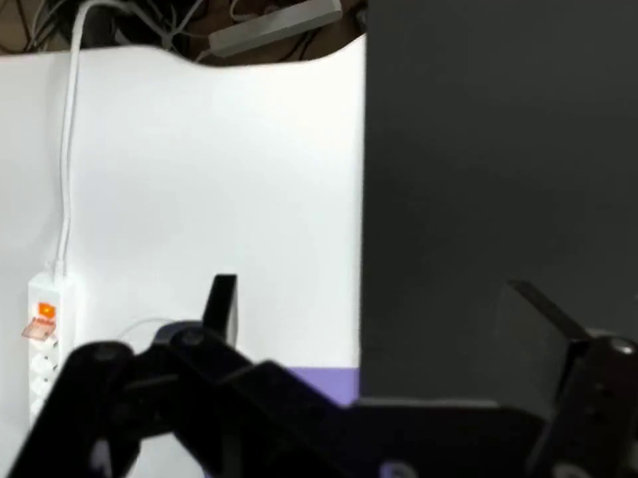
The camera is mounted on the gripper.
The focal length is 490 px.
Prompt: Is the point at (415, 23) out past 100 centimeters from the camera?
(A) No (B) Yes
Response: A

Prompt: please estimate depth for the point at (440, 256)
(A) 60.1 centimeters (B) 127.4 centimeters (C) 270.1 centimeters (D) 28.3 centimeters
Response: A

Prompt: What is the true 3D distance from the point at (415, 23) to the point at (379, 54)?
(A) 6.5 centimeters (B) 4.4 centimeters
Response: B

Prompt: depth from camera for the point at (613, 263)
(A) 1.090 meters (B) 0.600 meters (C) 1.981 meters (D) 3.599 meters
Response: B

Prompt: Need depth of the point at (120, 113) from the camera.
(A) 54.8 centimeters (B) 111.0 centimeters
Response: A

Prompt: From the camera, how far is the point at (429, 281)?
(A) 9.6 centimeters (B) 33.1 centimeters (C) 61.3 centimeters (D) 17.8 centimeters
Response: C

